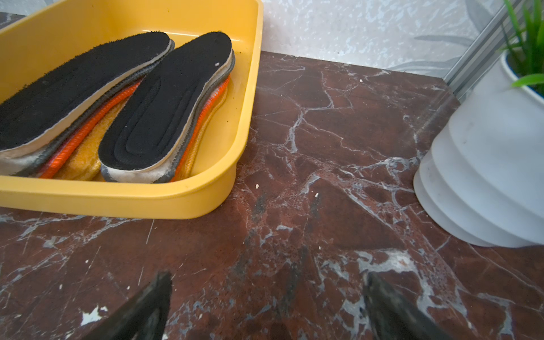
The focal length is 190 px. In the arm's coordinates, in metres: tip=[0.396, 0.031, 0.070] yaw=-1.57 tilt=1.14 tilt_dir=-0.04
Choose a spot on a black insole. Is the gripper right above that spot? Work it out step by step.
Black insole: pixel (142, 135)
Going straight down, the gripper lands at: (260, 297)
Error right in the picture ≈ -0.111 m
Error up in the picture ≈ 0.110 m
Picture right, in the arm's axes = (cos(yaw), sin(yaw)) = (cos(-1.57), sin(-1.57)) = (0.001, -1.000)
Picture up, in the arm's axes = (-sin(yaw), cos(yaw)) = (1.000, 0.001)
Move = error right · picture right + error up · picture up = -0.111 · (0.001, -1.000) + 0.110 · (1.000, 0.001) = (0.110, 0.111) m
Target = tip + move = (0.396, 0.031) + (0.110, 0.111) = (0.506, 0.142) m
Length of the move = √(0.110² + 0.111²) = 0.156 m
Lined up (within 0.02 m)? 0.156 ≥ 0.02, so no
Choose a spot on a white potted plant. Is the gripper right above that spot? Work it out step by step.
White potted plant: pixel (478, 180)
Going straight down, the gripper lands at: (260, 297)
Error right in the picture ≈ 0.155 m
Error up in the picture ≈ 0.064 m
Picture right, in the arm's axes = (cos(yaw), sin(yaw)) = (cos(-1.57), sin(-1.57)) = (0.001, -1.000)
Picture up, in the arm's axes = (-sin(yaw), cos(yaw)) = (1.000, 0.001)
Move = error right · picture right + error up · picture up = 0.155 · (0.001, -1.000) + 0.064 · (1.000, 0.001) = (0.064, -0.155) m
Target = tip + move = (0.396, 0.031) + (0.064, -0.155) = (0.460, -0.124) m
Length of the move = √(0.064² + (-0.155)²) = 0.168 m
Lined up (within 0.02 m)? 0.168 ≥ 0.02, so no
